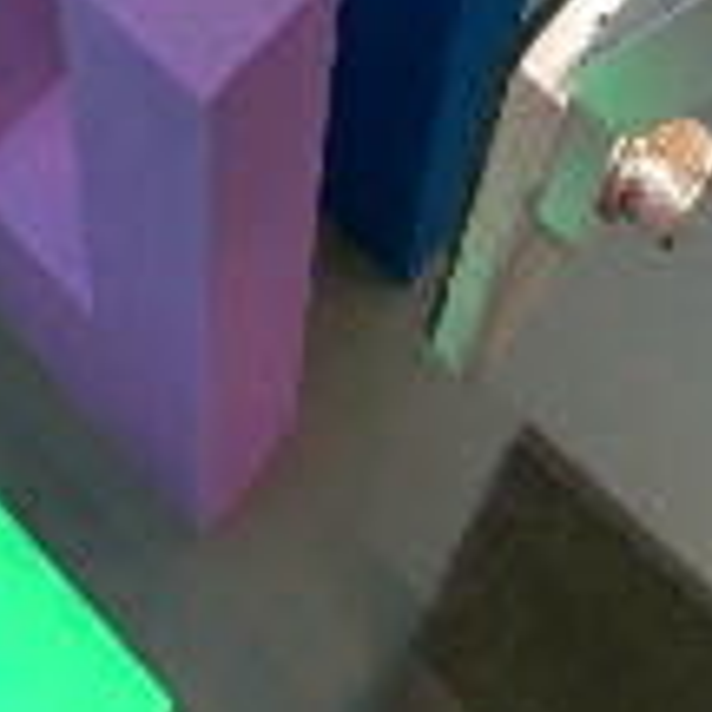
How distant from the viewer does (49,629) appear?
0.572 feet

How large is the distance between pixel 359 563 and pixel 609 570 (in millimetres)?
53

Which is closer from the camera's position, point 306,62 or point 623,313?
point 306,62

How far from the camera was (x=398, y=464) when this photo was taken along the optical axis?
23.2 cm

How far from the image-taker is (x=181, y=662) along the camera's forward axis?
20.6 cm

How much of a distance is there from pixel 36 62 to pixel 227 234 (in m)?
0.079

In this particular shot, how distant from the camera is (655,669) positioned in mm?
189

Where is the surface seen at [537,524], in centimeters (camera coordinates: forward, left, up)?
(19.4, -3.2, -2.2)

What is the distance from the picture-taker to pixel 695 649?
0.186 meters

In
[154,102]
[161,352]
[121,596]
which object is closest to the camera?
[154,102]

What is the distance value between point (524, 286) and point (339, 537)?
3.94 inches

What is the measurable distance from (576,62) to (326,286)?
0.142 meters

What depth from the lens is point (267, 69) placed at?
0.482 ft

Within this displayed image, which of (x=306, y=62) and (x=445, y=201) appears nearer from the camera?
(x=306, y=62)

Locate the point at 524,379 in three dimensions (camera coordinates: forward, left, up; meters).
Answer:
(0.246, -0.037, -0.004)

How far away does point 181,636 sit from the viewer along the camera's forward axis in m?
0.208

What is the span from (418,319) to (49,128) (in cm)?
9.2

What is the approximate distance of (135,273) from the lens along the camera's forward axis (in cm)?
17.6

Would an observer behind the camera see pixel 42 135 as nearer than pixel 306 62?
No

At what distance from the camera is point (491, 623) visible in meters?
0.199

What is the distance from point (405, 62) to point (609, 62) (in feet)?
0.360

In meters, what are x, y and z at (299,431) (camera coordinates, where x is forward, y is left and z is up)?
(0.232, 0.013, -0.012)

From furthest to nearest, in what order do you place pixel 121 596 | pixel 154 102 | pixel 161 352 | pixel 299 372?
pixel 299 372 > pixel 121 596 > pixel 161 352 > pixel 154 102
